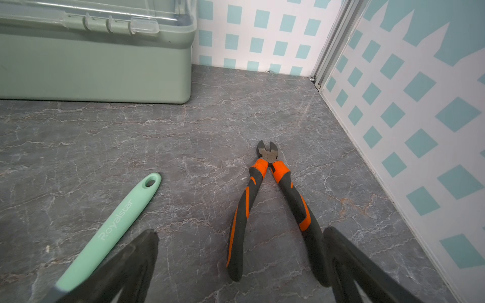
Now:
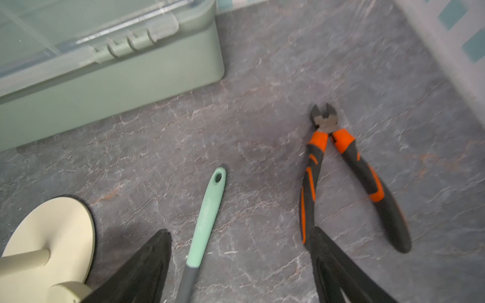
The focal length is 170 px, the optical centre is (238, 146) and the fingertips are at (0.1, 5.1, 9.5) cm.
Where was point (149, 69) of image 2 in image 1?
[116, 60]
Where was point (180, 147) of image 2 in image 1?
[117, 147]
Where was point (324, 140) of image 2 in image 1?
[265, 166]
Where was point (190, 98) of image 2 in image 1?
[148, 109]
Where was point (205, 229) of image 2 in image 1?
[109, 238]
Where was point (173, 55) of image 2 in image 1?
[146, 57]
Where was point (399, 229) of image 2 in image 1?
[326, 266]
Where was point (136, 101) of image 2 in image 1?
[87, 93]
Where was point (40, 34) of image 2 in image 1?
out of view
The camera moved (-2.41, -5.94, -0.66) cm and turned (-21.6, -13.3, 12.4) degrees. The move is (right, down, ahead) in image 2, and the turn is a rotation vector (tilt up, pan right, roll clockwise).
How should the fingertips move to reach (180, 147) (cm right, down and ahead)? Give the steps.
Same point in image 1: (117, 147)
Lens distortion: small
Corrected for the turn = (117, 147) rotated by (21.6, 13.3, -12.4) degrees = (161, 105)
Disparity in y = 105 − 147 = -42 px
Pixels from centre = 105 − 146 = -41 px
Depth = (focal length × move down − pixels from centre × move ahead) ÷ disparity = (170 × (-5.94) − (-41) × (-0.66)) ÷ (-42) = (-1009.8 − 27.06) ÷ (-42) = -1036.86 ÷ (-42) = 24.7 cm
Right of the camera = (x − centre x) × depth ÷ focal length = (180 − 238) × 24.7 ÷ 170 = -8.4 cm
Down from the camera = (y − centre y) × depth ÷ focal length = (147 − 146) × 24.7 ÷ 170 = 0.1 cm
From the fingertips = (right, down, depth) − fingertips = (-8.4, 0.1, 24.7) − (0.1, 5.1, 9.5) = (-8.5, -5.0, 15.2) cm
Is that point where the fingertips would close? no
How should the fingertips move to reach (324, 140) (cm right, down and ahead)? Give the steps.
Same point in image 1: (265, 166)
Lens distortion: small
Corrected for the turn = (265, 166) rotated by (21.6, 13.3, -12.4) degrees = (306, 88)
Disparity in y = 88 − 140 = -52 px
Pixels from centre = 88 − 146 = -58 px
Depth = (focal length × move down − pixels from centre × move ahead) ÷ disparity = (170 × (-5.94) − (-58) × (-0.66)) ÷ (-52) = (-1009.8 − 38.28) ÷ (-52) = -1048.08 ÷ (-52) = 20.2 cm
Right of the camera = (x − centre x) × depth ÷ focal length = (324 − 238) × 20.2 ÷ 170 = 10.2 cm
Down from the camera = (y − centre y) × depth ÷ focal length = (140 − 146) × 20.2 ÷ 170 = -0.7 cm
From the fingertips = (right, down, depth) − fingertips = (10.2, -0.7, 20.2) − (0.1, 5.1, 9.5) = (10.1, -5.8, 10.7) cm
Is that point where the fingertips would close? no
